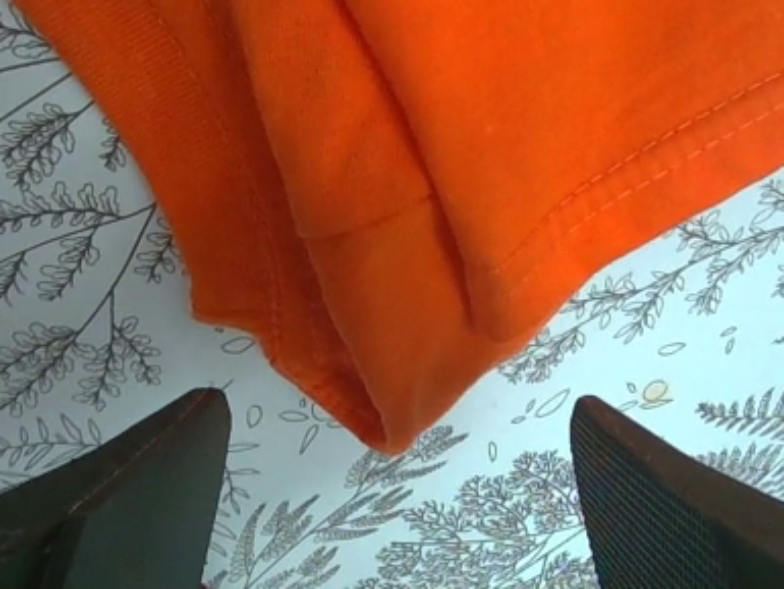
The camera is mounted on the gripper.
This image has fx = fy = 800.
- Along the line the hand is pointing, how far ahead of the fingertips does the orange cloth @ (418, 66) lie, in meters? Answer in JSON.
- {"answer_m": 0.024}
